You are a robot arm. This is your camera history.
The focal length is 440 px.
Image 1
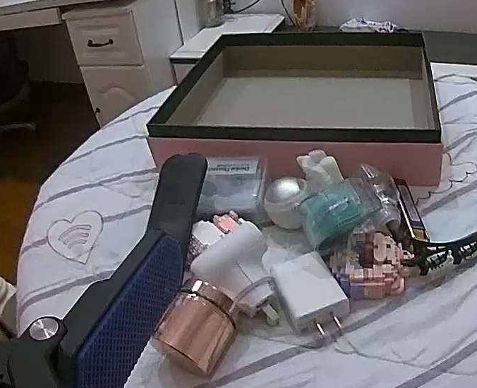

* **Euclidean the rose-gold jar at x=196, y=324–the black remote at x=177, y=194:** 125mm
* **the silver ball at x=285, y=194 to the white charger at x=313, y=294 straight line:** 94mm
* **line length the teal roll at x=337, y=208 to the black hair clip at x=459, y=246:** 96mm
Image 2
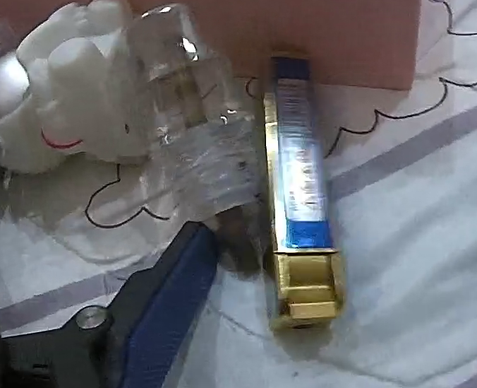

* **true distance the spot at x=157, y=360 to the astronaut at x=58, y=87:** 73mm
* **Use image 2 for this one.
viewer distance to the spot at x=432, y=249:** 107mm
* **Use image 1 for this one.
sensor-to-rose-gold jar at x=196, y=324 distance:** 274mm
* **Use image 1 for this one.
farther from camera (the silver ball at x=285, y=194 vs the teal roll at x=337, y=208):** The silver ball
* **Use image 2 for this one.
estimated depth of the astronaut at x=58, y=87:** 111mm
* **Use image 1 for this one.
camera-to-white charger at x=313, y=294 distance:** 292mm
